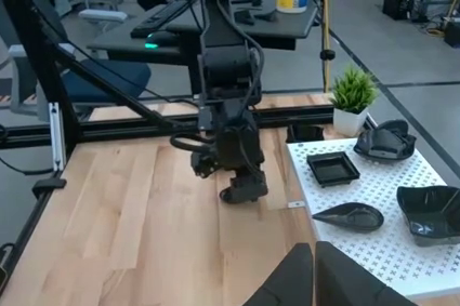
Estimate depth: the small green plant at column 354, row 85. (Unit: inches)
31.9 inches
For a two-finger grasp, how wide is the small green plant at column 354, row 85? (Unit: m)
0.100 metres
